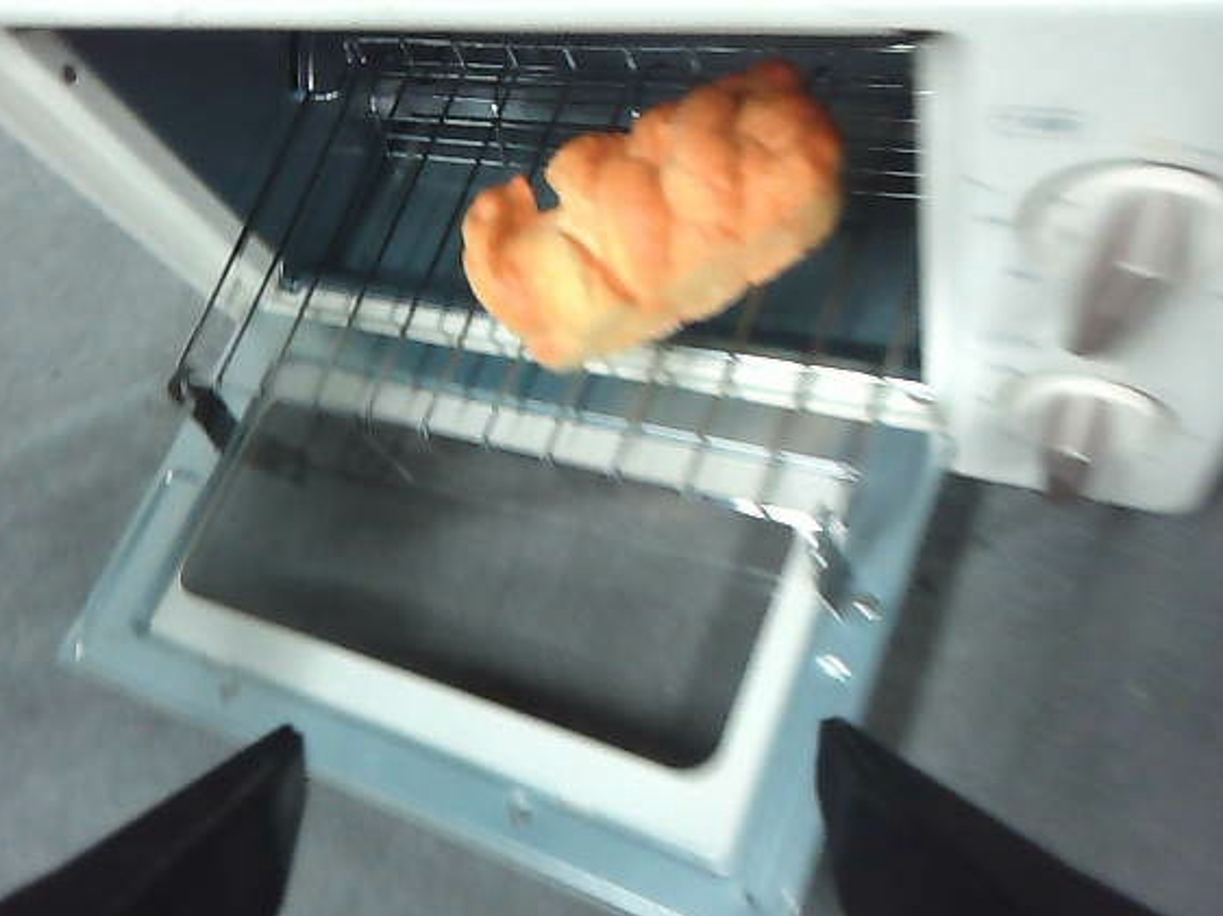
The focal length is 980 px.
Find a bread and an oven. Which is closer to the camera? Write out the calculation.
Bread: pixel (690, 207), depth ≈ 25.8 cm
Oven: pixel (560, 614), depth ≈ 36.2 cm
Comparison: 25.8 < 36.2
Answer: bread
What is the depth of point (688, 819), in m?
0.280
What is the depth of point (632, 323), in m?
0.278
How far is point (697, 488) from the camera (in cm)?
32.6
